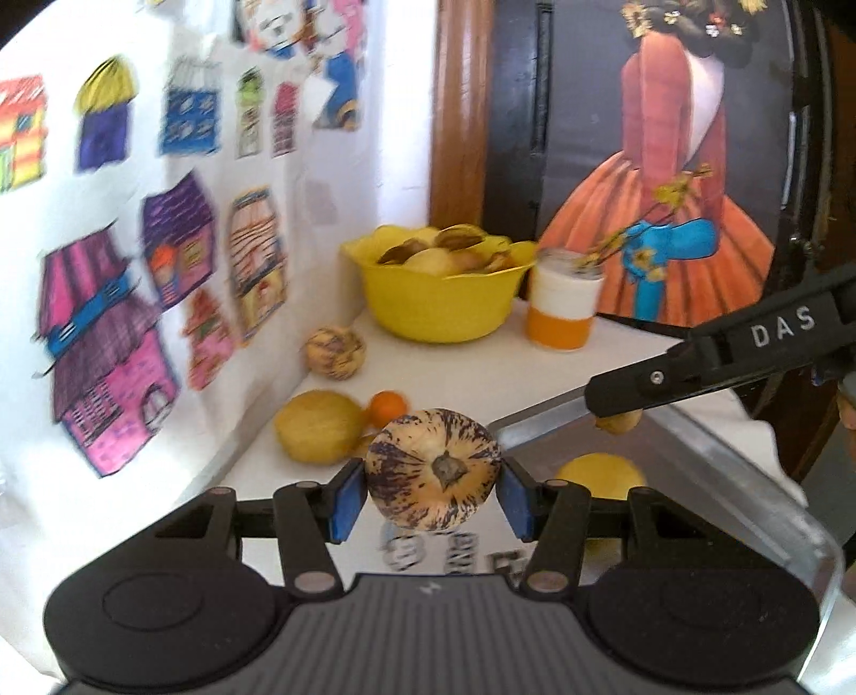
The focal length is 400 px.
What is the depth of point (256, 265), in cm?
25.9
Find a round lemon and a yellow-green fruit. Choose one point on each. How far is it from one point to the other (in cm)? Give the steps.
Round lemon: at (608, 476), depth ≈ 21.3 cm
Yellow-green fruit: at (319, 425), depth ≈ 25.2 cm
Offset in the image plane ≈ 18.0 cm
Depth offset = 25.2 - 21.3 = 3.9 cm
Distance = √(offset in the image plane² + depth offset²) = √(18.0² + 3.9²) = 18.4 cm
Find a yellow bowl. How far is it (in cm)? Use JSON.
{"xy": [420, 307], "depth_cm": 39.4}
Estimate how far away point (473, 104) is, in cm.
43.8
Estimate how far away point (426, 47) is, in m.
0.408
